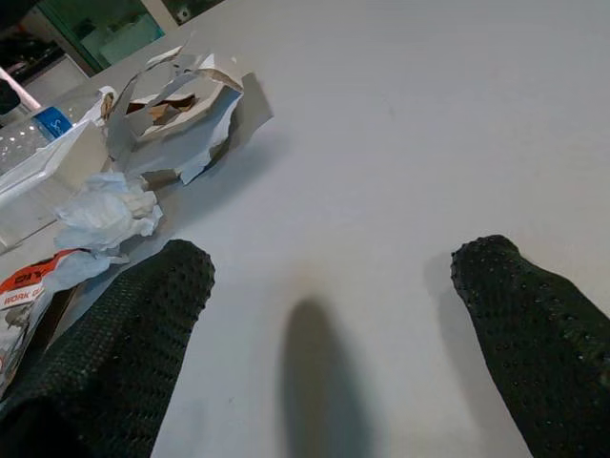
how far apart the surface at (155, 319) and the surface at (324, 407)
Roughly is fine. Tell me briefly.
approx 58 millimetres
Which lies at a shorter distance from the camera: the surface at (149, 387) or the surface at (535, 207)? Tell me briefly.
The surface at (149, 387) is the nearer one.
What is the true 3D distance from the surface at (538, 435) to the surface at (503, 112)? Roughly is fine. Tell me briefly.
About 124 millimetres.
Does the camera see the surface at (538, 435) at a greater distance than the surface at (219, 149)? Yes or no?
No.
Let me know the depth of the surface at (324, 407). Roughly is fine. Tell me briefly.
It's about 105 millimetres away.
Range to the surface at (503, 112)? Roughly is fine. Tell me briefly.
I'd say 152 millimetres.
